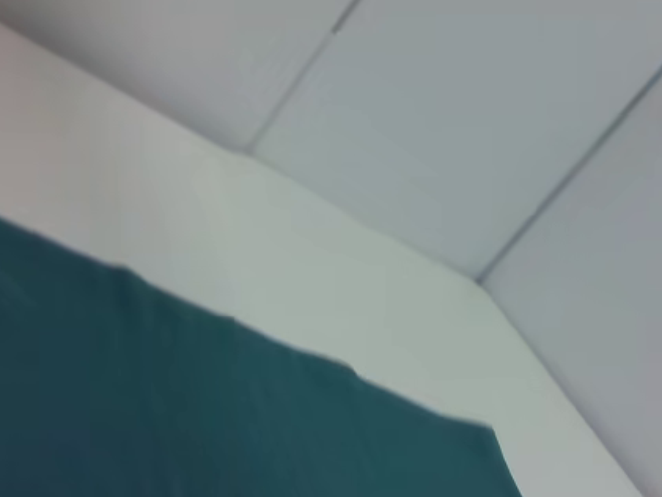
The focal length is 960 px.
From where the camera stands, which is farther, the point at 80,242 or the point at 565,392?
the point at 565,392

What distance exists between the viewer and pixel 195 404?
519 mm

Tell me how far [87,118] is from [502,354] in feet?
1.667

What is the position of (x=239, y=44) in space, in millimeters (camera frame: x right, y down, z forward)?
(-85, -190, 907)

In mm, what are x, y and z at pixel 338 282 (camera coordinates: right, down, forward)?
(7, 30, 849)

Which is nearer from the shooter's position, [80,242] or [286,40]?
[80,242]

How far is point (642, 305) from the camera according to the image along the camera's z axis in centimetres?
103.9

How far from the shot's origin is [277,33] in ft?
2.999

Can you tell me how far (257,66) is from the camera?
3.035 feet

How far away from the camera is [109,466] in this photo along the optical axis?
1.409 feet

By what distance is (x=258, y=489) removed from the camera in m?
0.494

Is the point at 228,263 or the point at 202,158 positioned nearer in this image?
the point at 228,263

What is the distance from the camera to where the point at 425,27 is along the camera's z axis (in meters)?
0.967

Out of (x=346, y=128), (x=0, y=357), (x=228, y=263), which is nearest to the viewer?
(x=0, y=357)

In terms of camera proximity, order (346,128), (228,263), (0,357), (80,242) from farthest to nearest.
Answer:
(346,128) → (228,263) → (80,242) → (0,357)

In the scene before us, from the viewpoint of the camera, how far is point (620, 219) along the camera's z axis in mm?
1095

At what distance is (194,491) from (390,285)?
1.679 ft

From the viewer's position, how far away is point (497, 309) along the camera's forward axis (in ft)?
3.823

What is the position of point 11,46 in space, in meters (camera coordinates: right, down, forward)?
(-0.252, -0.159, 0.768)

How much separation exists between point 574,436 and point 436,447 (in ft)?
1.064

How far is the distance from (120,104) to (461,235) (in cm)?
47.3

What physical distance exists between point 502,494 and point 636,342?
39.3 centimetres

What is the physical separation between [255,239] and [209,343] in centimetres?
21.9
